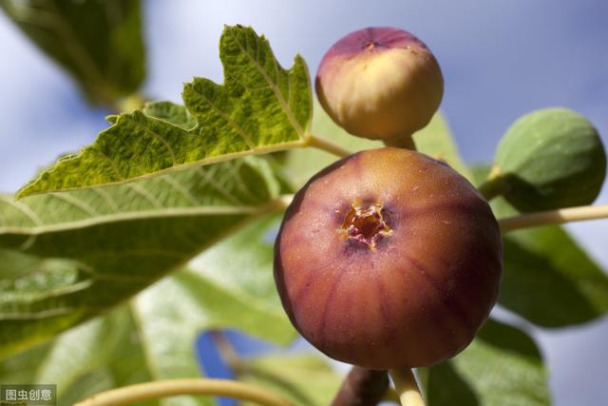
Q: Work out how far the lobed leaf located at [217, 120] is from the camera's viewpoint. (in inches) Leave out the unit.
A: 11
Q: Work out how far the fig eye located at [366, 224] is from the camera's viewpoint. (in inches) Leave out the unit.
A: 10
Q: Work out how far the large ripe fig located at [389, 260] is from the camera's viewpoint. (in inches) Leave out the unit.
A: 10
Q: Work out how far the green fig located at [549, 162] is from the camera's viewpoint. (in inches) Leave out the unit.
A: 12
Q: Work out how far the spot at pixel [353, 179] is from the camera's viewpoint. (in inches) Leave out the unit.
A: 10
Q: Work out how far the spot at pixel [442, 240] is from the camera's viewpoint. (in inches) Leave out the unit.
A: 10
